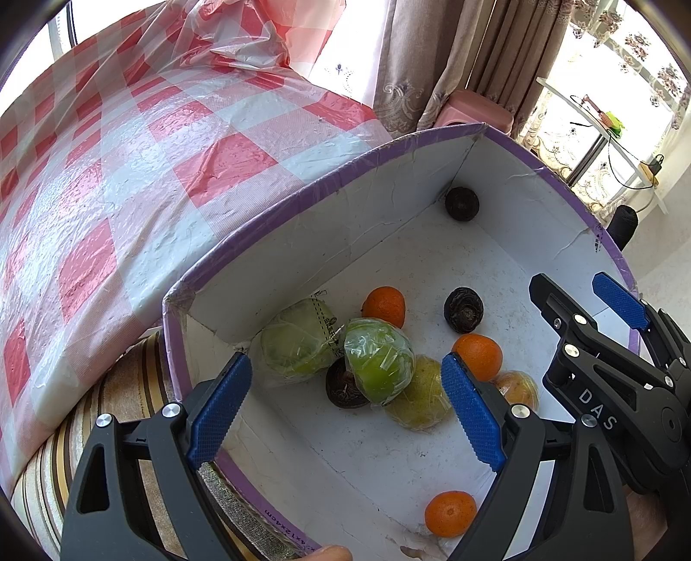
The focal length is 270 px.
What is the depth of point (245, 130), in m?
0.161
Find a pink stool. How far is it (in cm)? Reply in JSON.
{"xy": [464, 106], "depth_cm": 76.3}
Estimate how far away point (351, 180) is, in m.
0.153
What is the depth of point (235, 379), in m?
0.091
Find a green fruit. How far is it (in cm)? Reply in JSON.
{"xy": [380, 357], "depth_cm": 14.7}
